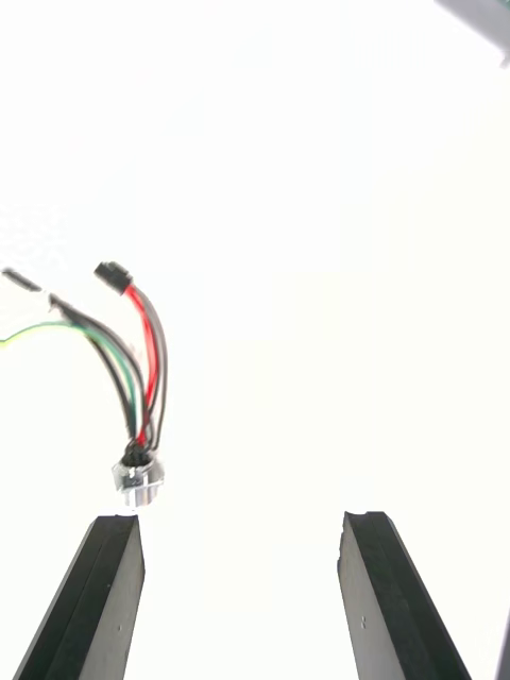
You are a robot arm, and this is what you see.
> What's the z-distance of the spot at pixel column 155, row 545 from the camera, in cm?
29.3
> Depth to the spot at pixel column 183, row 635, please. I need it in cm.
29.2
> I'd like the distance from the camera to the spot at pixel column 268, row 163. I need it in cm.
35.0
